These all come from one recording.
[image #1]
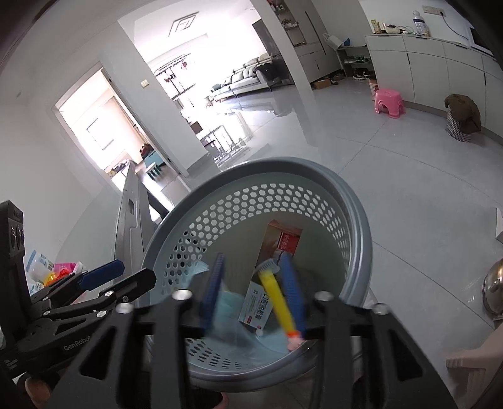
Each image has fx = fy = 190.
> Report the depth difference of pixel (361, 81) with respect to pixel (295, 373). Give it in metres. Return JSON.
{"result_m": 2.2}
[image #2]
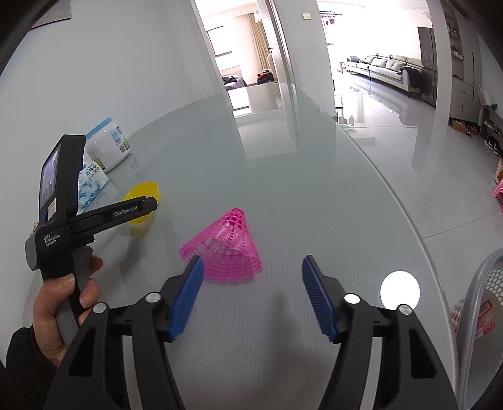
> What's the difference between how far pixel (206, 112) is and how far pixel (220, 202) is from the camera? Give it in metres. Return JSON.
{"result_m": 0.4}
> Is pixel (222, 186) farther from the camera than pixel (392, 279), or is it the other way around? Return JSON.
{"result": "pixel (222, 186)"}
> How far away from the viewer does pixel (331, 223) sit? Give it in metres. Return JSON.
{"result_m": 0.2}
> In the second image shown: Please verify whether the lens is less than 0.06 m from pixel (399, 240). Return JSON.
{"result": false}
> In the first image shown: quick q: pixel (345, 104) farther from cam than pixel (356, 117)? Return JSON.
{"result": true}
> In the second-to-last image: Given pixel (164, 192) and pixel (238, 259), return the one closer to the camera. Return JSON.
{"result": "pixel (238, 259)"}
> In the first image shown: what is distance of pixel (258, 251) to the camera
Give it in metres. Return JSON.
{"result_m": 0.3}
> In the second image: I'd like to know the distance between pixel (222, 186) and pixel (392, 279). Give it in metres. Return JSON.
{"result_m": 0.2}
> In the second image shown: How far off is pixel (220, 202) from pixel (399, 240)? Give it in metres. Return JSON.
{"result_m": 0.2}
